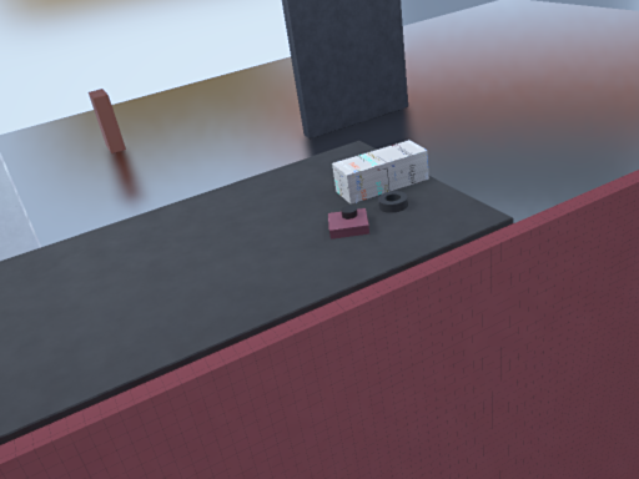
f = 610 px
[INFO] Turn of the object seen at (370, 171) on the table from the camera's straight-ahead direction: 72°
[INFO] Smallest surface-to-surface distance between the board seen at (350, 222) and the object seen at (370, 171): 63 mm
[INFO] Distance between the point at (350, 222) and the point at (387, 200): 125 mm
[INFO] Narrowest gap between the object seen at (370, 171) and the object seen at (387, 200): 32 mm
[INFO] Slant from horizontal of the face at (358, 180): 90°
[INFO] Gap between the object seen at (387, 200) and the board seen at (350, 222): 36 mm
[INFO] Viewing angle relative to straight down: 60°
